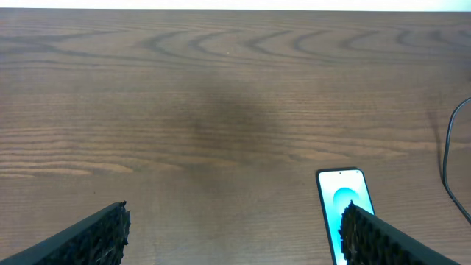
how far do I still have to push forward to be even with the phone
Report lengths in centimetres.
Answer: 21.8
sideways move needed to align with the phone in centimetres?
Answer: right 16.0
